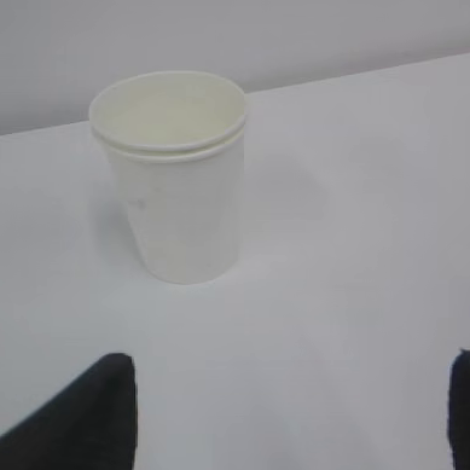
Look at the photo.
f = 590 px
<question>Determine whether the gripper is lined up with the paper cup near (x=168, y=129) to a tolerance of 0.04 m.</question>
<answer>nope</answer>
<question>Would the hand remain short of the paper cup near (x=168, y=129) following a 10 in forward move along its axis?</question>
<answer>nope</answer>
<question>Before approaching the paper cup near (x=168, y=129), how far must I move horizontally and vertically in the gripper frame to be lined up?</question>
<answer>left: 0.061 m and up: 0.021 m</answer>
